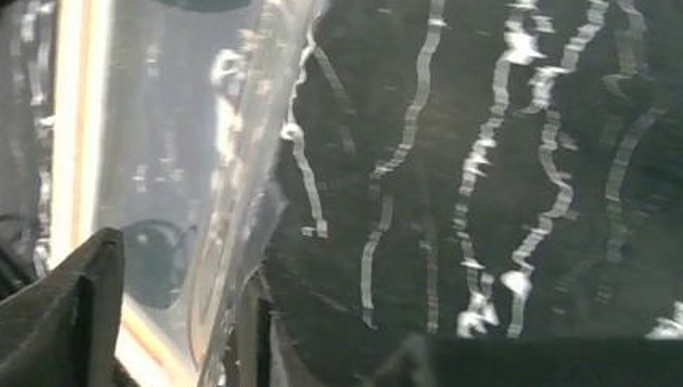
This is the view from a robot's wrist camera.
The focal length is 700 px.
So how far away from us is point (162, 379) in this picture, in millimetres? approximately 378 millimetres
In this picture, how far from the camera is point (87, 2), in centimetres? approximately 34 centimetres
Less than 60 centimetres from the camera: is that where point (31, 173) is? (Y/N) Y
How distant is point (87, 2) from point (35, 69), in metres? approximately 0.12 metres
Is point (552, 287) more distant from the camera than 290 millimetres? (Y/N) N
